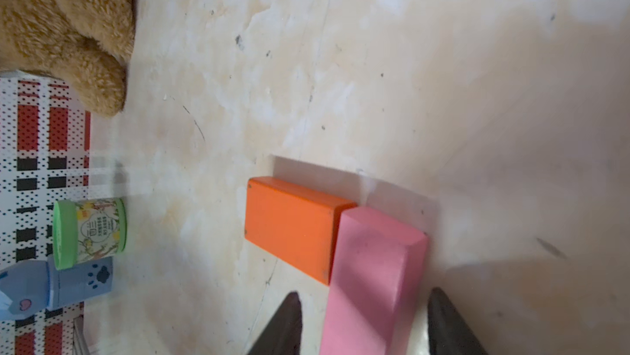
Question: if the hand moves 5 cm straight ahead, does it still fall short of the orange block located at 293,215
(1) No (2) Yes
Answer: (1) No

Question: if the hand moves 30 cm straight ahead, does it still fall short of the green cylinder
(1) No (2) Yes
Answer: (1) No

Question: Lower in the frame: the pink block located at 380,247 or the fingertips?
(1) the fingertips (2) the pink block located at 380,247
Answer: (1) the fingertips

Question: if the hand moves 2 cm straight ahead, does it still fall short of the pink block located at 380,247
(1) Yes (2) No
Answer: (2) No

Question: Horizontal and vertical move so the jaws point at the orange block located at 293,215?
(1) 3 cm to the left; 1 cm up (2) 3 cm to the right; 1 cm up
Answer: (1) 3 cm to the left; 1 cm up

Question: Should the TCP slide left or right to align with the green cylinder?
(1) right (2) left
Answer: (2) left

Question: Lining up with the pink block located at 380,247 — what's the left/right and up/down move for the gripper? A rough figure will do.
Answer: 1 cm to the right; 2 cm up

